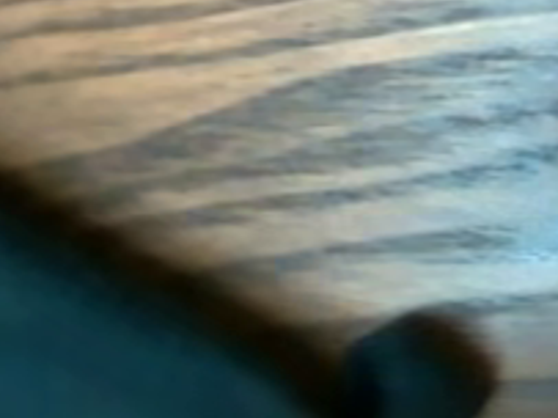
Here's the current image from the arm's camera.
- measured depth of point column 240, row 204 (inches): 4.3
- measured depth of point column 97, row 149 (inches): 4.7
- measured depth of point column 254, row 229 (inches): 4.3
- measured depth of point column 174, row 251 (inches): 4.6
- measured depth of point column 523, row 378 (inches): 3.8
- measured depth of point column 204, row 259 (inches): 4.5
